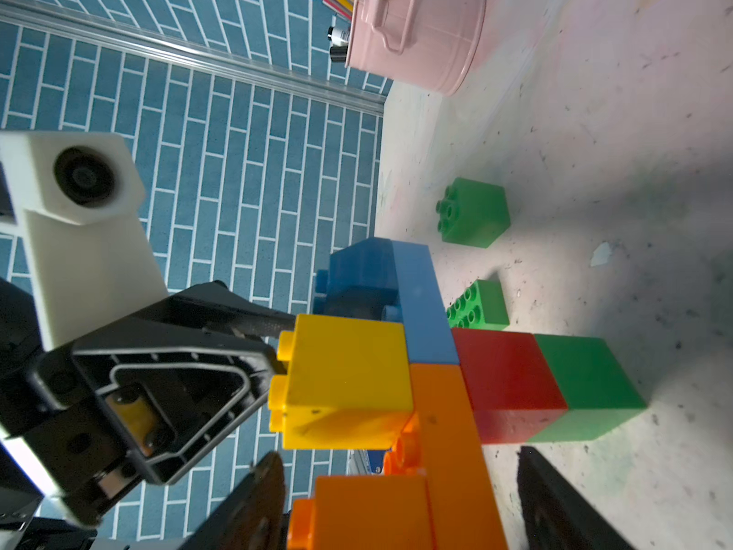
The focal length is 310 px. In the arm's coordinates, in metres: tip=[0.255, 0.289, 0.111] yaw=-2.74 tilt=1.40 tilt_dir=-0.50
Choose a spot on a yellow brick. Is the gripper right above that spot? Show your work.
Yellow brick: at (340, 399)
Spot straight below the gripper: (397, 461)
Offset right in the picture ~ 0.010 m (measured in the arm's xy plane; from this camera angle, the point appears left of the landing spot)
Offset up in the picture ~ 0.015 m
Picture right, in the arm's axes = (cos(yaw), sin(yaw)) = (cos(-2.74), sin(-2.74)) = (-0.920, -0.391)
Picture up, in the arm's axes = (-sin(yaw), cos(yaw)) = (0.391, -0.920)
Move = offset right * picture right + offset up * picture up = 0.010 * (-0.920, -0.391) + 0.015 * (0.391, -0.920) = (-0.003, -0.018) m
Goal = tip + move = (0.255, 0.289) + (-0.003, -0.018) = (0.252, 0.271) m
Distance to move = sqrt((-0.003)**2 + (-0.018)**2) = 0.018 m
Lined up (within 0.02 m)? 0.018 < 0.02, so yes
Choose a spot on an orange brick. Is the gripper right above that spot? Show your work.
Orange brick: at (368, 512)
Spot straight below the gripper: (397, 461)
Offset right in the picture ~ 0.022 m (measured in the arm's xy plane; from this camera angle, the point appears left of the landing spot)
Offset up in the picture ~ -0.008 m
Picture right, in the arm's axes = (cos(yaw), sin(yaw)) = (cos(-2.74), sin(-2.74)) = (-0.920, -0.391)
Picture up, in the arm's axes = (-sin(yaw), cos(yaw)) = (0.391, -0.920)
Move = offset right * picture right + offset up * picture up = 0.022 * (-0.920, -0.391) + (-0.008) * (0.391, -0.920) = (-0.023, -0.001) m
Goal = tip + move = (0.255, 0.289) + (-0.023, -0.001) = (0.232, 0.288) m
Distance to move = sqrt((-0.023)**2 + (-0.001)**2) = 0.023 m
Lined up (within 0.02 m)? 0.023 >= 0.02, so no
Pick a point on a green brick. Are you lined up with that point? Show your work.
Green brick: at (478, 310)
Spot straight below the gripper: (397, 461)
Offset right in the picture ~ -0.074 m (measured in the arm's xy plane; from this camera angle, the point appears right of the landing spot)
Offset up in the picture ~ 0.079 m
Picture right, in the arm's axes = (cos(yaw), sin(yaw)) = (cos(-2.74), sin(-2.74)) = (-0.920, -0.391)
Picture up, in the arm's axes = (-sin(yaw), cos(yaw)) = (0.391, -0.920)
Move = offset right * picture right + offset up * picture up = -0.074 * (-0.920, -0.391) + 0.079 * (0.391, -0.920) = (0.099, -0.044) m
Goal = tip + move = (0.255, 0.289) + (0.099, -0.044) = (0.354, 0.245) m
Distance to move = sqrt(0.099**2 + (-0.044)**2) = 0.108 m
Lined up (within 0.02 m)? 0.108 >= 0.02, so no
